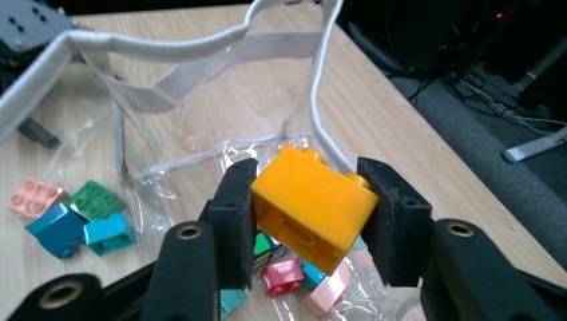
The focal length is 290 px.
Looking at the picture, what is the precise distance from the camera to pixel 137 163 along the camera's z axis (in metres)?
0.31

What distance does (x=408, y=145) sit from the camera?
42.1 centimetres

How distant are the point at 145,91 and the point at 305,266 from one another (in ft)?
0.64

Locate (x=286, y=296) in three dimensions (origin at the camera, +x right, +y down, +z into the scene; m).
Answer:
(0.003, 0.128, 0.274)

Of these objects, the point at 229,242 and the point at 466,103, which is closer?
the point at 229,242

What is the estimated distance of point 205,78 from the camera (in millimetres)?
212

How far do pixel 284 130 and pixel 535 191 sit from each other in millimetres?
1506

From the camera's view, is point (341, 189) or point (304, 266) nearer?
point (341, 189)

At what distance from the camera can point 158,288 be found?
0.05 m

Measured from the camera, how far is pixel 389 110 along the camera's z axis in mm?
455

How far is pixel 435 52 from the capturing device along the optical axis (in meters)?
1.50

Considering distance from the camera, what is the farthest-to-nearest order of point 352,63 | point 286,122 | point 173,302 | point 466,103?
1. point 466,103
2. point 352,63
3. point 286,122
4. point 173,302

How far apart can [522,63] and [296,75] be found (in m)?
1.97

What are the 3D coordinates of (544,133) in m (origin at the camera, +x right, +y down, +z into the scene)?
(1.429, -0.151, 1.579)

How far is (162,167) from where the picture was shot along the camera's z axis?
0.32 meters

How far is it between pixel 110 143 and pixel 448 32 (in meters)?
1.59

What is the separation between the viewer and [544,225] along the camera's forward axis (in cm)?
122.6

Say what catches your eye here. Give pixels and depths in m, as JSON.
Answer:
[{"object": "orange brick", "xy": [312, 205], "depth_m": 0.082}]
